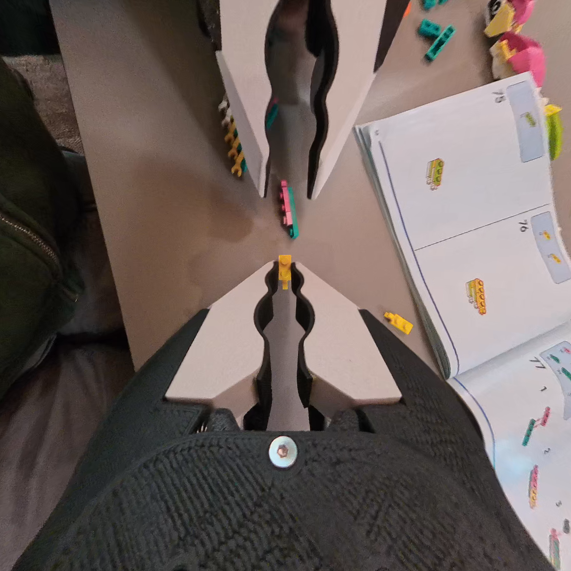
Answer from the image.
Q: Compute the depth of the point at (419, 267) in camera coordinates.
Options: 17.5 cm | 8.9 cm
A: 17.5 cm
Q: What's the camera depth reading for the point at (32, 537)?
Options: 19.1 cm | 41.7 cm | 12.9 cm | 28.2 cm
A: 19.1 cm
Q: What's the as-the-crow-flies distance from the point at (419, 267) to the point at (489, 502)?
Options: 15.1 cm | 62.0 cm | 24.2 cm | 38.8 cm
A: 15.1 cm
Q: Which is at a greater distance from the camera, the point at (447, 268) or the point at (197, 307)?
Options: the point at (197, 307) | the point at (447, 268)
A: the point at (447, 268)
Q: Report the depth value at the point at (528, 439).
Options: 25.9 cm | 17.4 cm
A: 17.4 cm
Q: Give me the depth of the point at (489, 502).
Options: 2.7 cm | 4.6 cm | 8.0 cm
A: 4.6 cm
Q: Does the point at (78, 391) fall at a range of less than 50 cm from the camera?
Options: Yes | No
A: Yes
